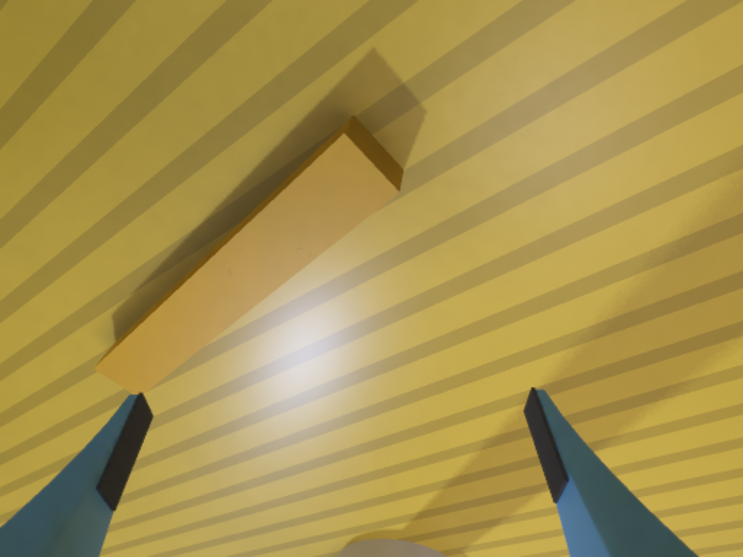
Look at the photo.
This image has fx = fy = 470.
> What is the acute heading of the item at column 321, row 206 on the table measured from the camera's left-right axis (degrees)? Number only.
43
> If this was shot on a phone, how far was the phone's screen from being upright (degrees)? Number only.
53
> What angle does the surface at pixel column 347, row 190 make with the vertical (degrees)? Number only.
90
